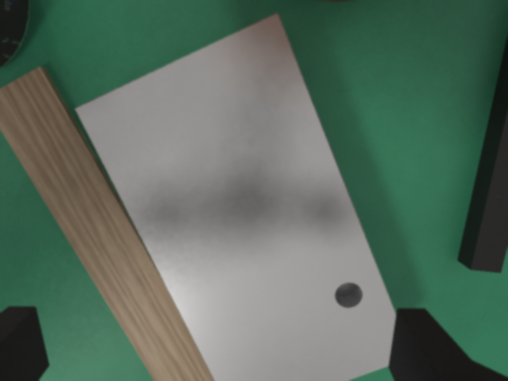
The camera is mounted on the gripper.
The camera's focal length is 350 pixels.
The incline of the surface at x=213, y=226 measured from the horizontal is 0°.
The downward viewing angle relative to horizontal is 79°.
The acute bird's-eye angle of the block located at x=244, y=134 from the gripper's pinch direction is 67°.
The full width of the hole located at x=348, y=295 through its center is 1.1 cm.
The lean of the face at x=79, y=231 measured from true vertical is 90°.
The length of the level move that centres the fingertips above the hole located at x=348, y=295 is 5.0 cm.
